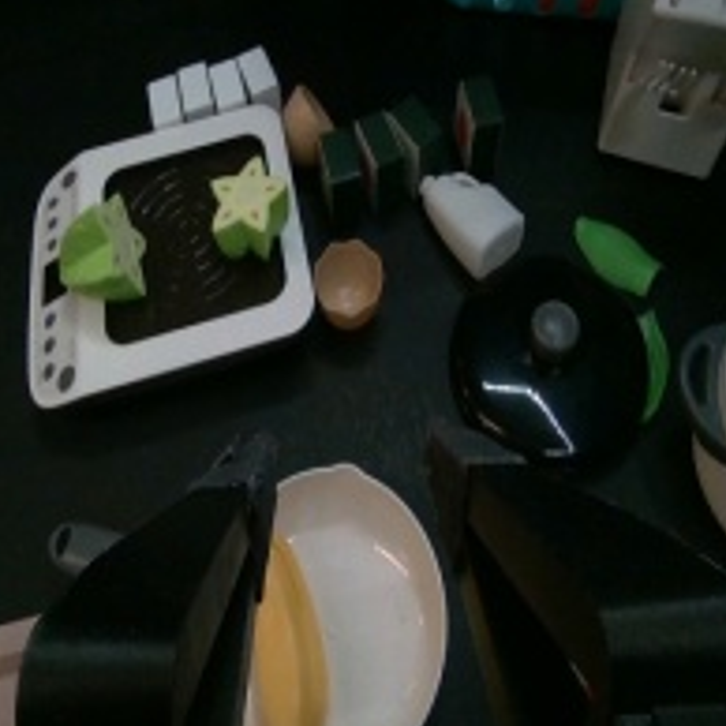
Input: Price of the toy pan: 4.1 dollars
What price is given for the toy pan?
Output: The toy pan is priced at 4.1 dollars.
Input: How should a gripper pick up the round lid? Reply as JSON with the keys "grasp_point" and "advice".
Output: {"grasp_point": "the knob in the middle", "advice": "Close the jaws gently around the knob and lift straight up, keeping the lid level."}
Input: 9.9 in: is the spot at pixel (166,24) farther than that from the camera? True or false?
Output: True
Input: camera distance: the point @ (349,638) less than the spot at pixel (162,716)? True or false?
Output: False
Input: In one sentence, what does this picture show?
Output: A gripper's two dark jaws reach over a dark surface scattered with what look like toy kitchen items, including a pale pan, a lid, a white toy cooktop and pieces of pretend food.
